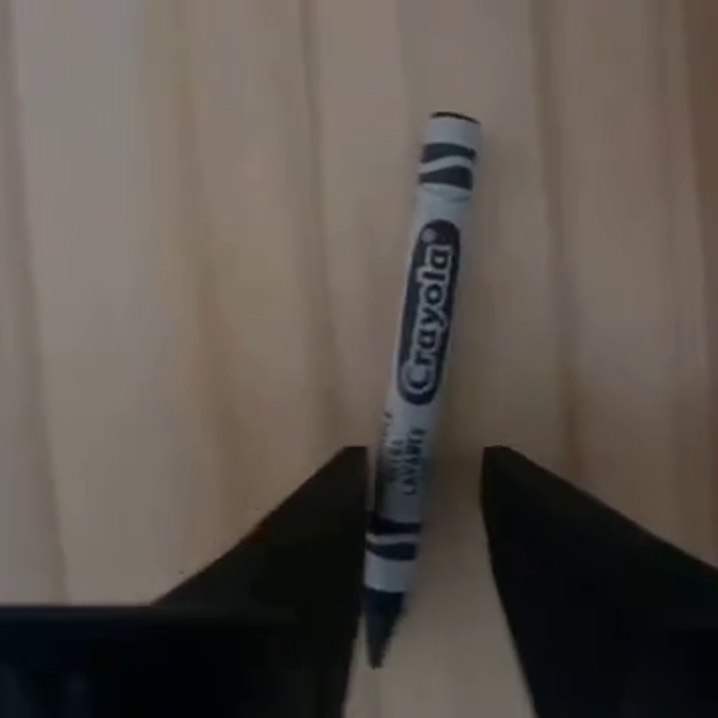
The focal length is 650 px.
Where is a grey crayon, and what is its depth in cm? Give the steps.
Location: (451, 138)
Edges: (373, 665), (455, 114)
Apparent size = sqrt((455 - 373)^2 + (665 - 114)^2) = 557 px
True size ≈ 8.9 cm
Depth = focal length * true size / apparent size = 650 * 8.9 / 557 = 10.4 cm
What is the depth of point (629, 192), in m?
0.10
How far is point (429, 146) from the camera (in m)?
0.10
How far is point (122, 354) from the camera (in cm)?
11.1
